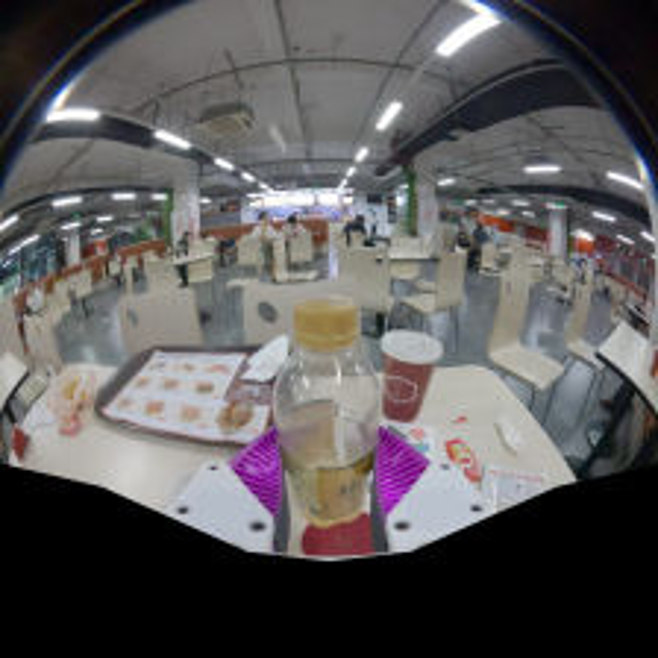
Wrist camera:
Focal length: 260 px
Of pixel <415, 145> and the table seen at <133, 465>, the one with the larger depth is pixel <415, 145>.
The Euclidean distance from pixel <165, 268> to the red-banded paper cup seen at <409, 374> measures 8 feet.
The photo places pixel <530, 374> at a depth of 3 feet.
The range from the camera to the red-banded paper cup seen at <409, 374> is 1 foot.
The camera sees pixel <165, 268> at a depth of 6 feet.
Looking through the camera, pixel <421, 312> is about 6 feet away.
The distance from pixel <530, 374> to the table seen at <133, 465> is 5 feet.
